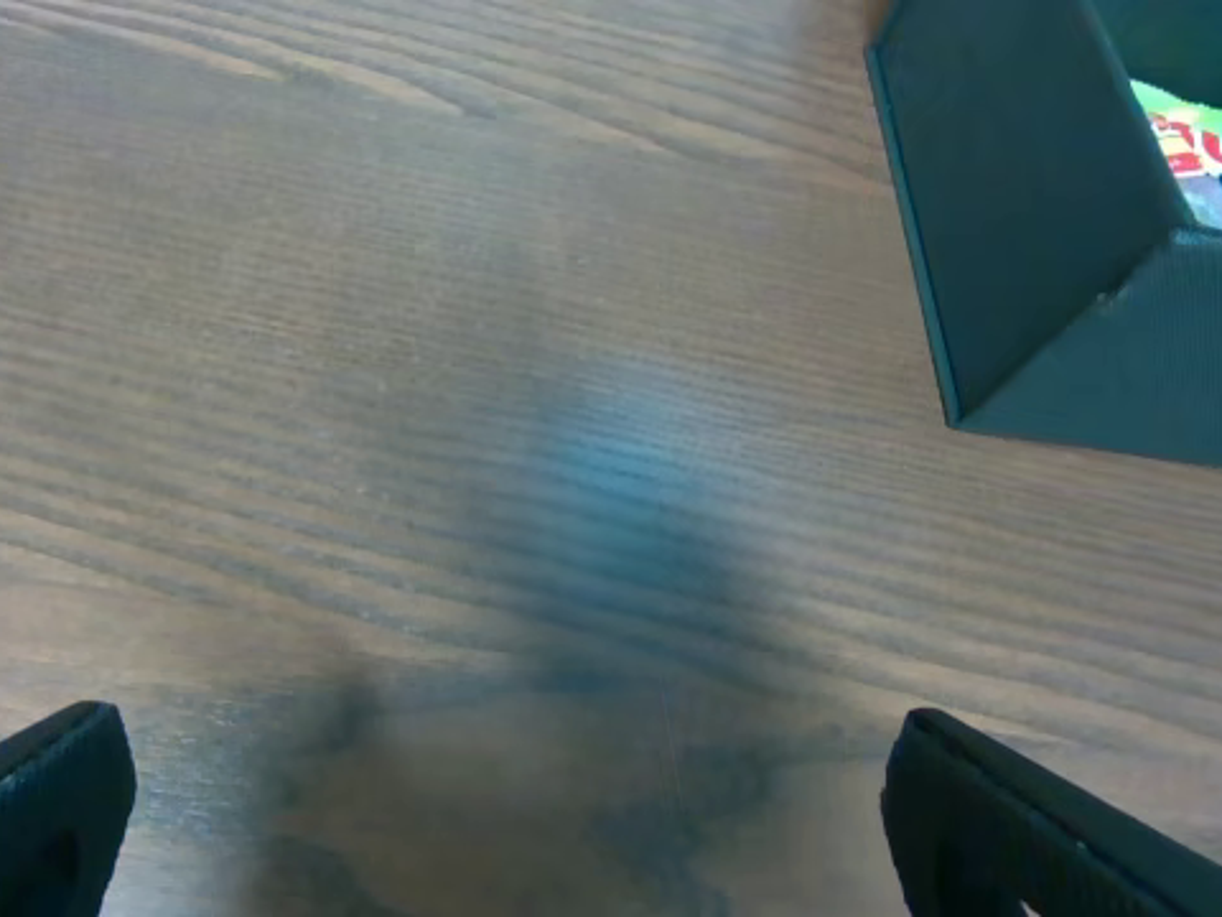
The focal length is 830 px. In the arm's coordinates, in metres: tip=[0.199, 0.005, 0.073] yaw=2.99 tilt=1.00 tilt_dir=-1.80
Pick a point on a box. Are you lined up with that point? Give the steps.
Box: pixel (1116, 317)
Going straight down, the gripper lands at: (441, 838)
Gap right in the image ≈ 0.152 m
Gap up in the image ≈ 0.110 m
Image right, in the arm's axes = (cos(yaw), sin(yaw)) = (cos(2.99), sin(2.99)) = (-0.989, 0.151)
Image up, in the arm's axes = (-sin(yaw), cos(yaw)) = (-0.151, -0.989)
Move = gap right * image right + gap up * image up = 0.152 * (-0.989, 0.151) + 0.110 * (-0.151, -0.989) = (-0.167, -0.086) m
Goal = tip + move = (0.199, 0.005) + (-0.167, -0.086) = (0.032, -0.081) m
Distance to move = sqrt((-0.167)^2 + (-0.086)^2) = 0.188 m
Lined up (within 0.02 m)? 0.188 >= 0.02, so no
